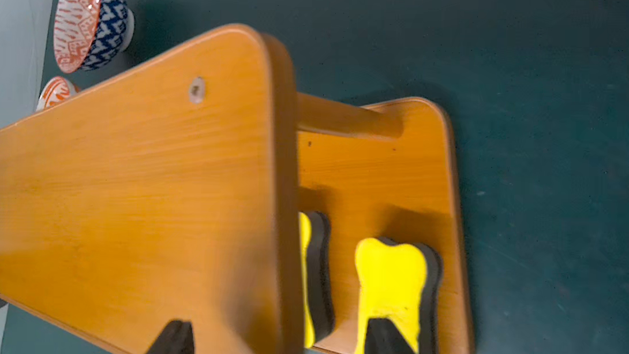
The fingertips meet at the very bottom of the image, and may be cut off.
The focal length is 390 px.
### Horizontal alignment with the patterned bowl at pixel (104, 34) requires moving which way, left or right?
left

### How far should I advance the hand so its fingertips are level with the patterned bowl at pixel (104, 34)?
about 0.336 m

